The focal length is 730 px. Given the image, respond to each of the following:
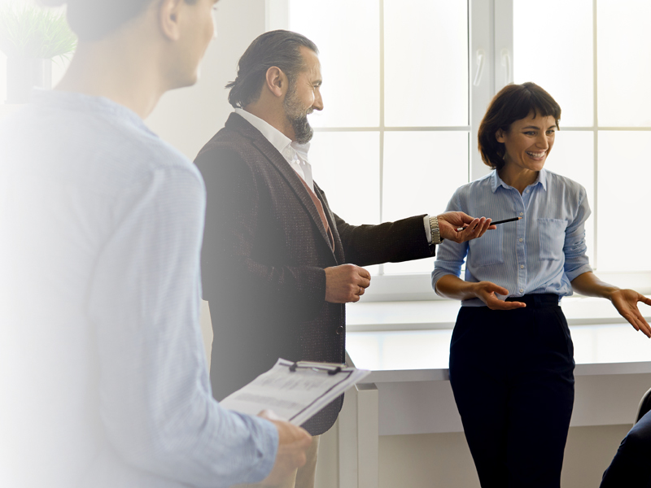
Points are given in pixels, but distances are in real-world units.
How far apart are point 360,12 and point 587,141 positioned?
110 cm

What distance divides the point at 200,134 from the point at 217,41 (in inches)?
13.0

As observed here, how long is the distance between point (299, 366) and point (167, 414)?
0.33 metres

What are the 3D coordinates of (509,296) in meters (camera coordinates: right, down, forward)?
(0.50, 0.14, 1.93)

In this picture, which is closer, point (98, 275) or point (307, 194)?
point (98, 275)

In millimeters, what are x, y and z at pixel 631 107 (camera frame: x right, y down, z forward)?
(1319, -589, 3021)

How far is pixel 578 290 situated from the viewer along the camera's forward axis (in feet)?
6.63

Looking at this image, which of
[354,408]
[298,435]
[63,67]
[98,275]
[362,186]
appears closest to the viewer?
[98,275]

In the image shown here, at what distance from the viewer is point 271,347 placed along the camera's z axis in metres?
1.56

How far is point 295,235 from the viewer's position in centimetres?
156

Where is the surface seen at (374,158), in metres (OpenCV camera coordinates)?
(0.21, -0.36, 3.02)

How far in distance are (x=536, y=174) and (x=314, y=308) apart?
2.81ft

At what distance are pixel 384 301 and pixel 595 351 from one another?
1041mm

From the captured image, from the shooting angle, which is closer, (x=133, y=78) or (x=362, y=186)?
(x=133, y=78)

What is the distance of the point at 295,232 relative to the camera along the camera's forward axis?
5.11ft

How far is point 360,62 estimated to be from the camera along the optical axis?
298cm

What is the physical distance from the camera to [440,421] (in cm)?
218

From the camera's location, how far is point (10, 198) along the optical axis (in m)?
0.66

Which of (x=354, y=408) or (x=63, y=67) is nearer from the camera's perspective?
(x=354, y=408)

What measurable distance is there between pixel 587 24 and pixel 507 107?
50.8 inches

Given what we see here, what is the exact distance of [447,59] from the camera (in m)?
2.98

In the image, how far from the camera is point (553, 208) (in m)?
1.99

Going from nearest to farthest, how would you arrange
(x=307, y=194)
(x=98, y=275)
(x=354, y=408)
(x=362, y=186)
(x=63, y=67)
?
1. (x=98, y=275)
2. (x=307, y=194)
3. (x=354, y=408)
4. (x=63, y=67)
5. (x=362, y=186)
